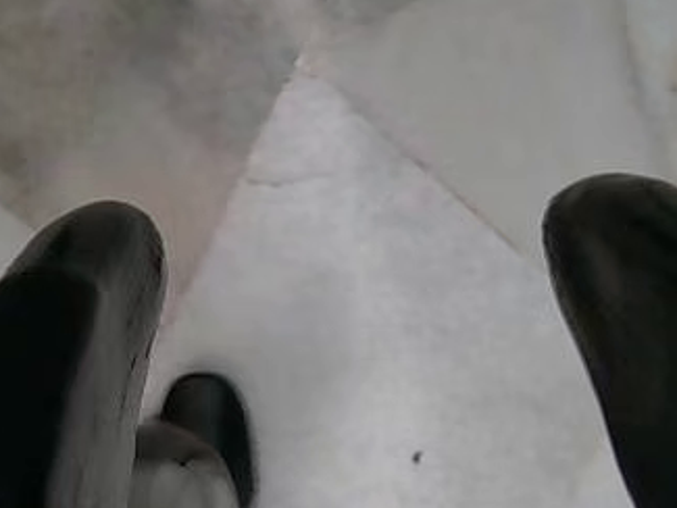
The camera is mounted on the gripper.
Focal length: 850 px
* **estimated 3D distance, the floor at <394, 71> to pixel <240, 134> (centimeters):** 12.2
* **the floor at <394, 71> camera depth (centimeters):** 62.5
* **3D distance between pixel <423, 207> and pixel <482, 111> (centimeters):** 8.1
